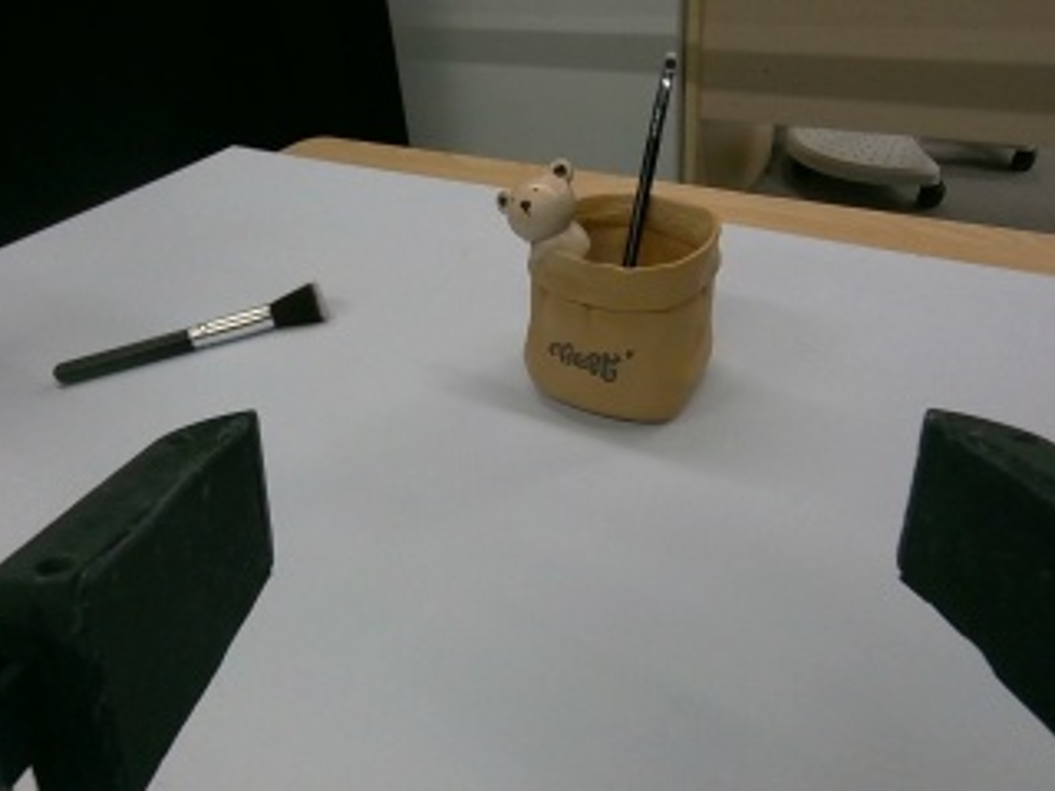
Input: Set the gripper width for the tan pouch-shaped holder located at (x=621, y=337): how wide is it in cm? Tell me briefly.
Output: Something like 7.2 cm.
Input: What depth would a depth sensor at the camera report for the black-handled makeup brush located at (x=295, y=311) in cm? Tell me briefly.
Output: 40.0 cm or so.
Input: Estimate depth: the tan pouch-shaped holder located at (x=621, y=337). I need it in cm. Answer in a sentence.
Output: I'd estimate 28.1 cm.
